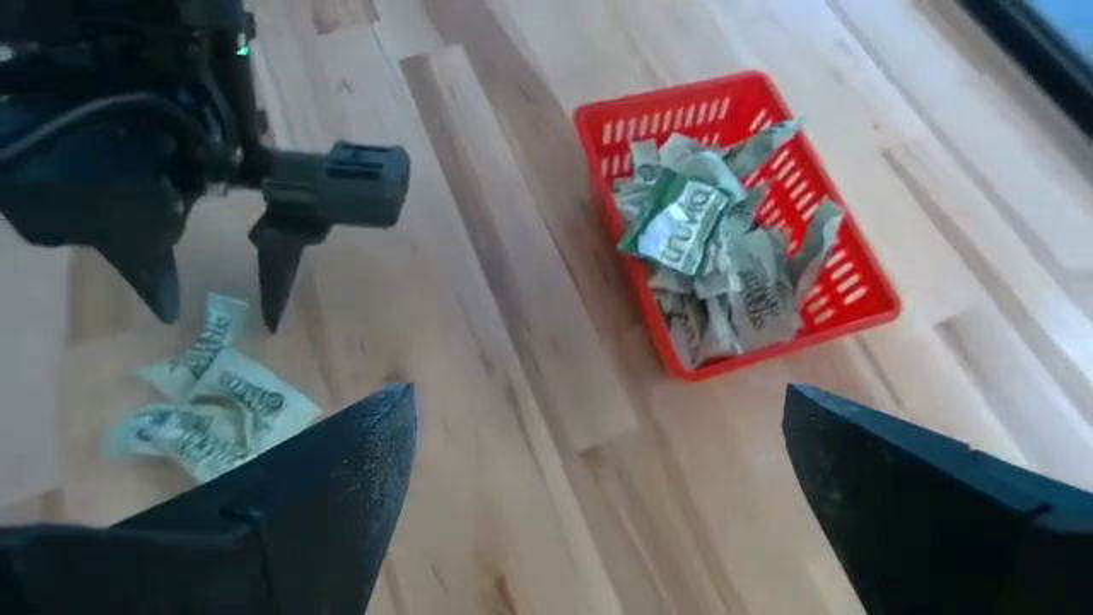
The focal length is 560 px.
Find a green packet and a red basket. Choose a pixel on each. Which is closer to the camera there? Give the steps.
Green packet: pixel (670, 231), depth ~ 25.3 cm
Red basket: pixel (719, 110), depth ~ 31.0 cm
Compare the depths: 25.3 < 31.0
Answer: green packet
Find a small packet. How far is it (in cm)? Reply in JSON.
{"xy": [176, 373], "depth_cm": 27.5}
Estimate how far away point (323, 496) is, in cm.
7.2
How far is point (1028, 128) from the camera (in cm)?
36.8
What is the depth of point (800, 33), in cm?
39.4
